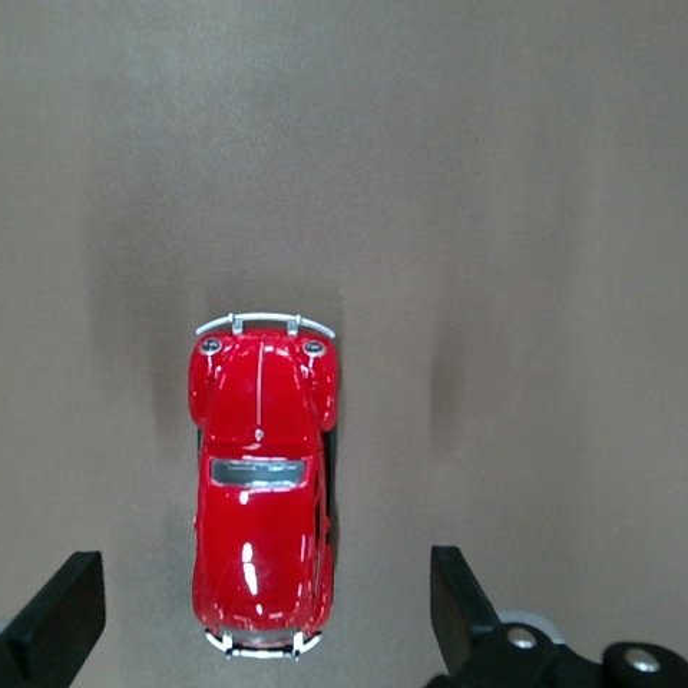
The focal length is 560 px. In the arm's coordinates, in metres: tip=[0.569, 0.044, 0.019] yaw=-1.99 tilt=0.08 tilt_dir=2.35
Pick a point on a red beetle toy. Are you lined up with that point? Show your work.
Red beetle toy: at (260, 486)
Spot straight below the gripper: (270, 560)
Gap right in the picture ≈ -0.002 m
Gap up in the picture ≈ 0.024 m
Picture right, in the arm's axes = (cos(yaw), sin(yaw)) = (cos(-1.99), sin(-1.99)) = (-0.407, -0.913)
Picture up, in the arm's axes = (-sin(yaw), cos(yaw)) = (0.913, -0.407)
Move = gap right × picture right + gap up × picture up = -0.002 × (-0.407, -0.913) + 0.024 × (0.913, -0.407) = (0.023, -0.008) m
Goal = tip + move = (0.569, 0.044) + (0.023, -0.008) = (0.592, 0.036) m
Length of the move = √(0.023² + (-0.008)²) = 0.024 m
Lined up (within 0.02 m)? 0.024 ≥ 0.02, so no
